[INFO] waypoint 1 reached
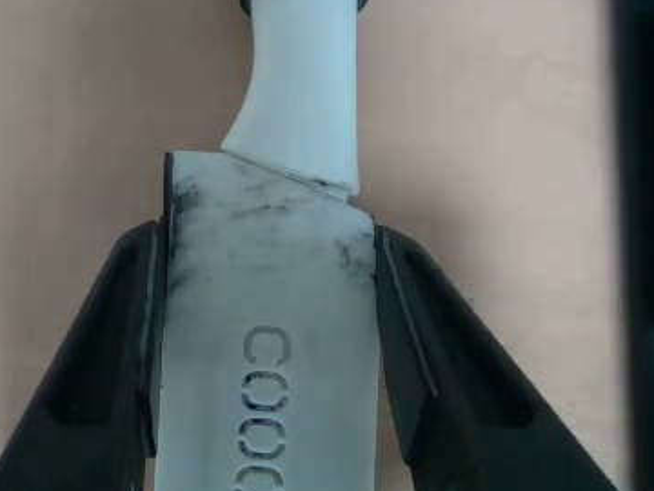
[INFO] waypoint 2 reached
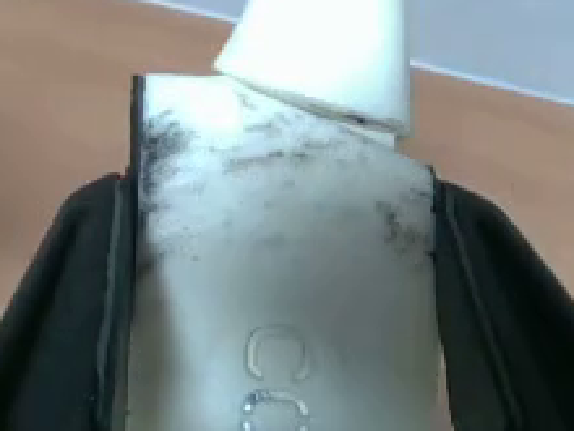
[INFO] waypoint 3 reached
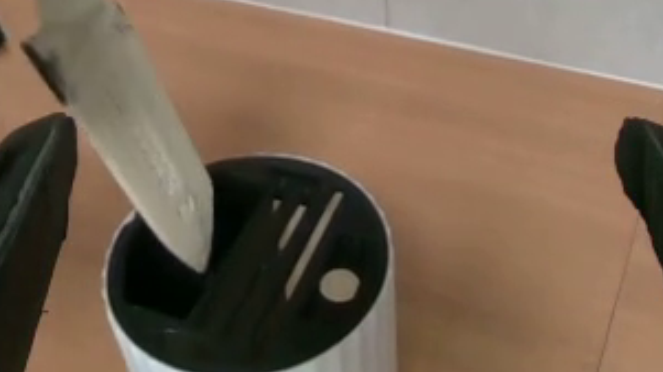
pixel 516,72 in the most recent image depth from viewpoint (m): 0.76
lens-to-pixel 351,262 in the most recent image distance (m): 0.38
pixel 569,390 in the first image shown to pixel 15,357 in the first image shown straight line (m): 0.13
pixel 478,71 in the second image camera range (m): 0.74
